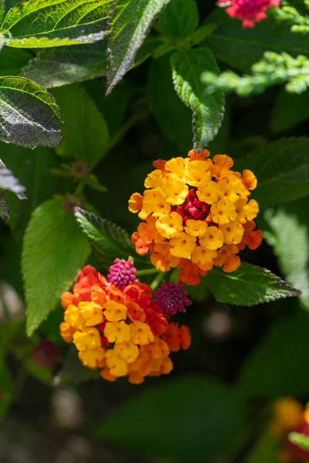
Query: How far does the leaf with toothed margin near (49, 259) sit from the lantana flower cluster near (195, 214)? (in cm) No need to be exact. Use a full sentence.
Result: The vector from the lantana flower cluster near (195, 214) to the leaf with toothed margin near (49, 259) has a length of 6 centimeters.
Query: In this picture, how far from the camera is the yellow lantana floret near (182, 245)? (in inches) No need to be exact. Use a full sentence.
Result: Seen from the camera, the yellow lantana floret near (182, 245) lies at a depth of 10 inches.
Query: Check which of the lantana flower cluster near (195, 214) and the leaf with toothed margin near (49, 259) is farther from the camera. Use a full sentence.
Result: As for the lantana flower cluster near (195, 214) and the leaf with toothed margin near (49, 259), the farther away is the leaf with toothed margin.
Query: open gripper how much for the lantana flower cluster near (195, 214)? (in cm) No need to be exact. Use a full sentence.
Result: Width-wise, the lantana flower cluster near (195, 214) comes in at 4 centimeters.
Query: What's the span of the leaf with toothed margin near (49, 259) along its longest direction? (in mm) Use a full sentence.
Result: The overall length of the leaf with toothed margin near (49, 259) works out to 44 millimeters.
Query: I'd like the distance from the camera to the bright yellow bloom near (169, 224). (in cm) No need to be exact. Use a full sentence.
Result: The estimated depth of the bright yellow bloom near (169, 224) from the camera is 25 centimeters.
